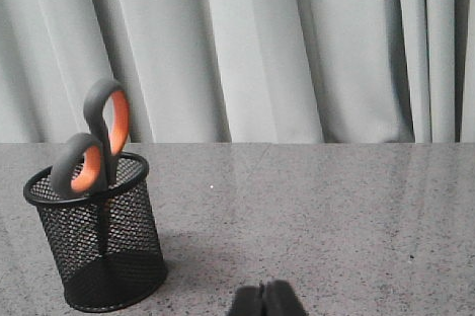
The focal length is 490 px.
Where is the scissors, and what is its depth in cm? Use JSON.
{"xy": [101, 146], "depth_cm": 30.2}
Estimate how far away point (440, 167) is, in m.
0.54
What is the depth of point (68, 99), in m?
0.73
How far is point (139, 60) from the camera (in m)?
0.67
